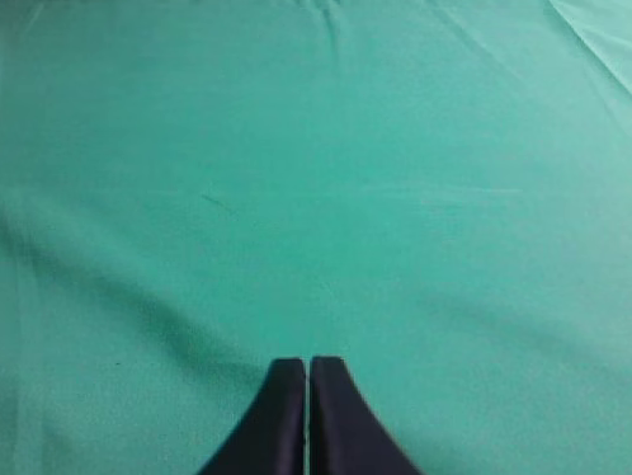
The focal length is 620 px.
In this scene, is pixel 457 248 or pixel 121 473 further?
pixel 457 248

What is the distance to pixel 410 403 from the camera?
25.4 cm

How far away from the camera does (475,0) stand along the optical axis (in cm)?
53.3

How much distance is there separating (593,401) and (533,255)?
0.081m

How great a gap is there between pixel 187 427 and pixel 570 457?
0.484ft

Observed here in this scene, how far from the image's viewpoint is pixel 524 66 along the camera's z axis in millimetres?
458

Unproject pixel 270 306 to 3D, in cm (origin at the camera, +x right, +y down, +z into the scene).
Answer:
(-2.0, 3.1, 28.1)

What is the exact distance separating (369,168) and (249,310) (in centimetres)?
12.5

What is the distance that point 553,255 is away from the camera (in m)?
0.320

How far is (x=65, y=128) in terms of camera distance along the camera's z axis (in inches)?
14.43

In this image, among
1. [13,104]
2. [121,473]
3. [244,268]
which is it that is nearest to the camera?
[121,473]

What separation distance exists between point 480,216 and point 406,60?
16.8 centimetres

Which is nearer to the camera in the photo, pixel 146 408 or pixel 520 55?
pixel 146 408

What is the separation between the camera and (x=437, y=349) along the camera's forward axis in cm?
27.3

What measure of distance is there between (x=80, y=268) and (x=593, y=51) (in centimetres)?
40.3

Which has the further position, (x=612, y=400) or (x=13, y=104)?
(x=13, y=104)

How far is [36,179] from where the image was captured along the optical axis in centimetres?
33.1

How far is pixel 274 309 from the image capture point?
0.280 m

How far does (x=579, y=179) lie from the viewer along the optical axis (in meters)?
0.367

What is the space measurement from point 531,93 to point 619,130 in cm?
6.1

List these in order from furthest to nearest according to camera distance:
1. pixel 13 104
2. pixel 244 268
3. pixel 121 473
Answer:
pixel 13 104 → pixel 244 268 → pixel 121 473

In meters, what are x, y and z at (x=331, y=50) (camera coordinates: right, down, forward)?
(0.011, -0.136, 0.457)

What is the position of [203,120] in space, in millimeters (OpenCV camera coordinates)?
(-70, -73, 385)
